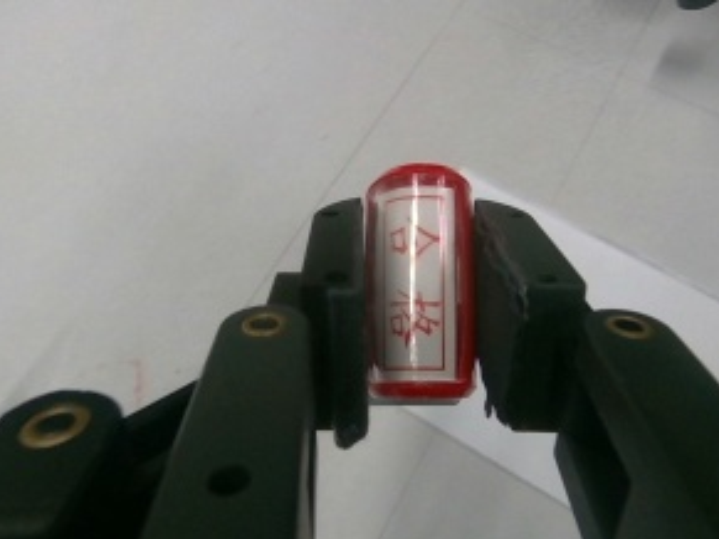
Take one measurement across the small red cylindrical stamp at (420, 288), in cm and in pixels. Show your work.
Physical size ≈ 4.7 cm
Edges: (420, 164), (420, 399)
Size in the image = 399 − 164 = 235 px
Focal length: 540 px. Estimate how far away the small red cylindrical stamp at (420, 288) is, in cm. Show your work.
Depth = focal length × physical size / size in the image = 540 × 4.7 / 235 = 10.8 cm
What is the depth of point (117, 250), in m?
0.233
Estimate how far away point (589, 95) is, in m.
0.266
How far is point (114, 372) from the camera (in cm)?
21.3
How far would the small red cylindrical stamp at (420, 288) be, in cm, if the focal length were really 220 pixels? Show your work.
Depth = focal length × physical size / size in the image = 220 × 4.7 / 235 = 4.4 cm
